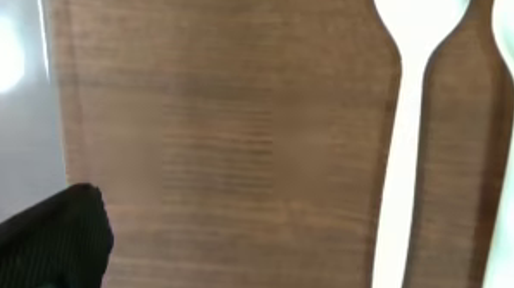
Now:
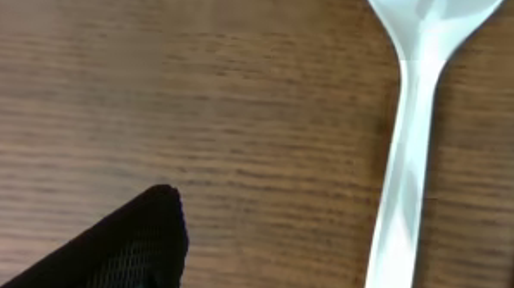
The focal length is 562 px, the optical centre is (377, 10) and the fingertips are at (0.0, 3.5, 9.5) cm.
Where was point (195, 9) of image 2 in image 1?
[270, 29]
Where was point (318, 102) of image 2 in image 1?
[346, 91]
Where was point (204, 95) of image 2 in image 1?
[271, 88]
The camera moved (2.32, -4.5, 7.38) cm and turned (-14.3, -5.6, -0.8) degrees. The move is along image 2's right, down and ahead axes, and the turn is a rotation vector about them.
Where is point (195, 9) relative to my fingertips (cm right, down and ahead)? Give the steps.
Match in image 1: (270, 29)
Lens distortion: small
Corrected for the turn = (270, 29) rotated by (14.3, 5.6, 0.8) degrees = (325, -114)
Disparity in x = 325 − 195 = 130 px
Pixels from centre = 325 − 377 = -52 px
Depth = (focal length × move right − pixels from centre × move ahead) / disparity = (562 × 2.32 − (-52) × 7.38) / 130 = (1303.84 − (-383.76)) / 130 = 1687.6 / 130 = 13.0 cm
Right of the camera = (x − centre x) × depth / focal length = (195 − 377) × 13.0 / 562 = -4.2 cm
Down from the camera = (y − centre y) × depth / focal length = (9 − 10) × 13.0 / 562 = 0.0 cm
From the fingertips = (right, down, depth) − fingertips = (-4.2, 0.0, 13.0) − (0.0, 3.5, 9.5) = (-4.2, -3.5, 3.5) cm
If I closed now, would that point be between the fingertips? no
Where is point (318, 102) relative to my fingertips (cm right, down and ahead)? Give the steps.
Match in image 1: (346, 91)
Lens distortion: small
Corrected for the turn = (346, 91) rotated by (14.3, 5.6, 0.8) degrees = (401, -50)
Disparity in y = -50 − 102 = -152 px
Pixels from centre = -50 − 10 = -60 px
Depth = (focal length × move down − pixels from centre × move ahead) / disparity = (562 × (-4.5) − (-60) × 7.38) / (-152) = (-2529 − (-442.8)) / (-152) = -2086.2 / (-152) = 13.7 cm
Right of the camera = (x − centre x) × depth / focal length = (318 − 377) × 13.7 / 562 = -1.4 cm
Down from the camera = (y − centre y) × depth / focal length = (102 − 10) × 13.7 / 562 = 2.2 cm
From the fingertips = (right, down, depth) − fingertips = (-1.4, 2.2, 13.7) − (0.0, 3.5, 9.5) = (-1.4, -1.3, 4.2) cm
If I closed now, would that point be between the fingertips? no
